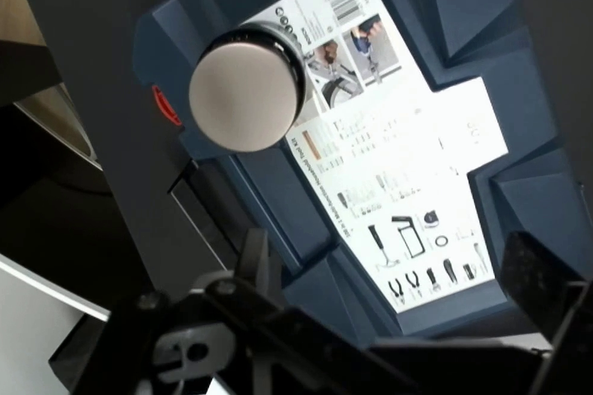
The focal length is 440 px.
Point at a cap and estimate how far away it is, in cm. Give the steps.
Pixel: (243, 98)
Endpoints: (203, 52), (296, 119)
Size in the image = √((296 − 203)² + (119 − 52)²) = 115 px
True size ≈ 5.5 cm
Depth = focal length × true size / size in the image = 440 × 5.5 / 115 = 21.0 cm
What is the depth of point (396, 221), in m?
0.38
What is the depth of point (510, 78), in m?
0.32
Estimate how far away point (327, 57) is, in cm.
32.1
